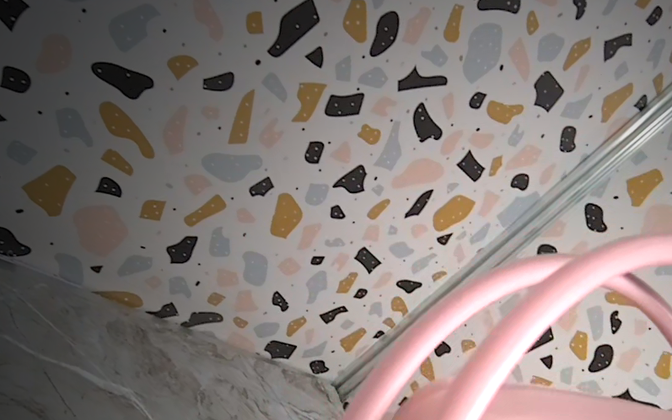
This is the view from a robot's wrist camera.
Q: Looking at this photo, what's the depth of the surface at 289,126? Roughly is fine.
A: 649 mm
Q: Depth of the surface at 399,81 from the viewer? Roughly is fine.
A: 669 mm
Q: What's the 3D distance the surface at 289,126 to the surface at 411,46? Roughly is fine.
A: 149 mm
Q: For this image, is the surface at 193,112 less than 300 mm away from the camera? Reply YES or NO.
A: NO
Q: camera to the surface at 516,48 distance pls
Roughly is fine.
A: 701 mm
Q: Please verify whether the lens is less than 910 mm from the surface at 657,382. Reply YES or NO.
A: YES
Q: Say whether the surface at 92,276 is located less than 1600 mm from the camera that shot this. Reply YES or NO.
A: YES
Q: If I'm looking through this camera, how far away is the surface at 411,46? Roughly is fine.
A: 647 mm
